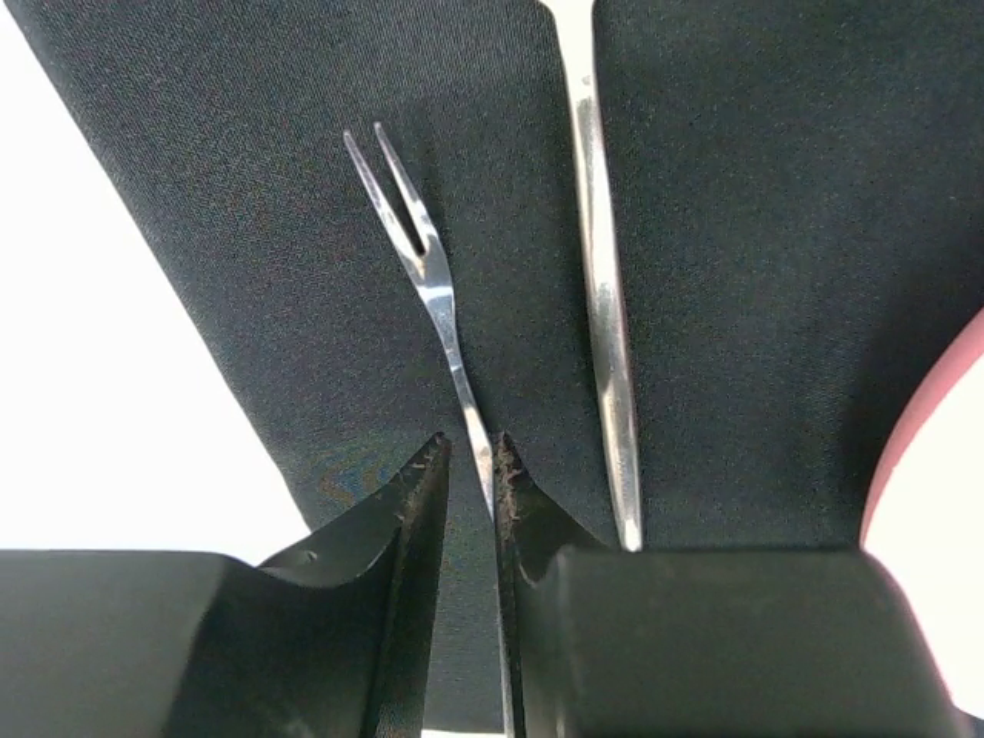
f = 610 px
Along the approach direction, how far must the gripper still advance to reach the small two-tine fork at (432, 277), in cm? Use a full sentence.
Ignoring sideways offset, the small two-tine fork at (432, 277) is ahead of the fingertips along the gripper's axis by 1.4 cm.
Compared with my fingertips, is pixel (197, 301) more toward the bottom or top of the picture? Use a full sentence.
Pixel (197, 301) is closer to the top edge than the fingertips.
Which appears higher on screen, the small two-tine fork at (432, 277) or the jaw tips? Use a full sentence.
The small two-tine fork at (432, 277) is higher in the photo.
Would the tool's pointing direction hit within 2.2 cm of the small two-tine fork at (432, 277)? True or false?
false
